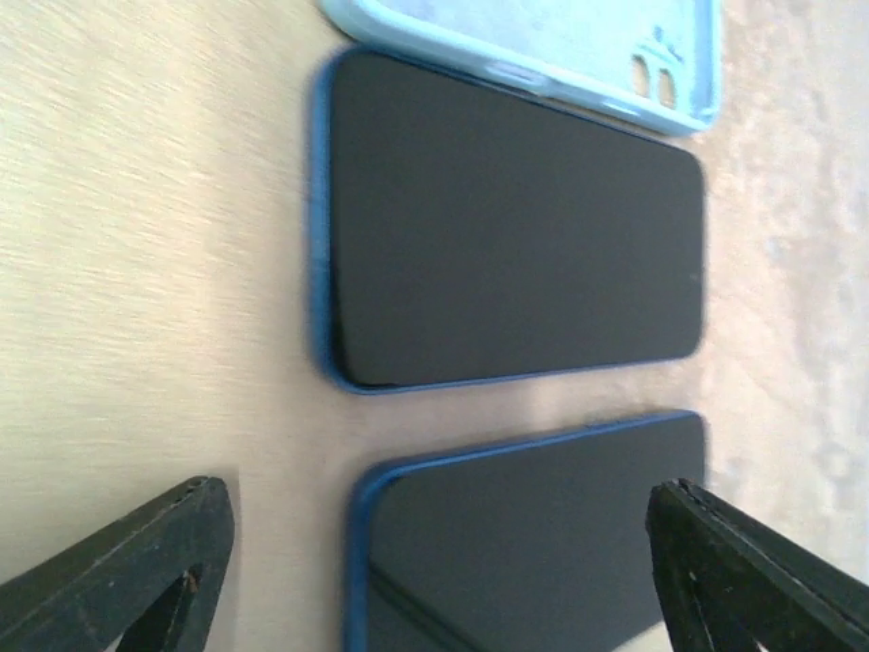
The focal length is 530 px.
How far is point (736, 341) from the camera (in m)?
0.231
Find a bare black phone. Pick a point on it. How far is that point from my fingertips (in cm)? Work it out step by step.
Where the fingertips would meet: pixel (438, 508), depth ≈ 9.6 cm
Bare black phone: pixel (503, 234), depth ≈ 12.8 cm
Ahead = object depth − fingertip depth = 12.8 − 9.6 = 3.2 cm
Right of the fingertips ≈ 1.6 cm
Down from the fingertips ≈ -5.5 cm
Distance = √(ahead² + right² + down²) = √(3.2² + 1.6² + (-5.5)²) = 6.6 cm
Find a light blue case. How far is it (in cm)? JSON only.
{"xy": [592, 55], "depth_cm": 15.3}
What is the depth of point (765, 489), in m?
0.259
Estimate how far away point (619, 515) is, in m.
0.162
